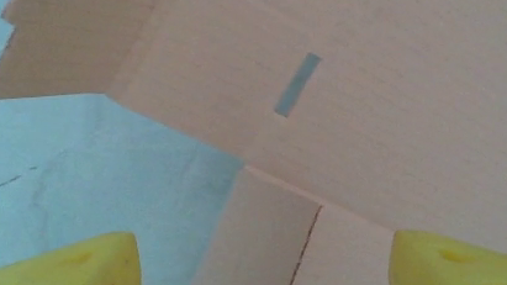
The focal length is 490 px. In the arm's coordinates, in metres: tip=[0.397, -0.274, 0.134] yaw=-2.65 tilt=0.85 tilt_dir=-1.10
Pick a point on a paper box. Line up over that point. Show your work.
Paper box: pixel (455, 82)
Spot straight below the gripper: (262, 263)
Offset right in the image ≈ 0.058 m
Offset up in the image ≈ 0.049 m
Image right, in the arm's axes = (cos(yaw), sin(yaw)) = (cos(-2.65), sin(-2.65)) = (-0.882, -0.472)
Image up, in the arm's axes = (-sin(yaw), cos(yaw)) = (0.472, -0.882)
Move = offset right * image right + offset up * image up = 0.058 * (-0.882, -0.472) + 0.049 * (0.472, -0.882) = (-0.028, -0.071) m
Goal = tip + move = (0.397, -0.274) + (-0.028, -0.071) = (0.369, -0.345) m
Length of the move = sqrt((-0.028)^2 + (-0.071)^2) = 0.076 m
Lined up before moving (within 0.02 m)? 0.076 >= 0.02, so no
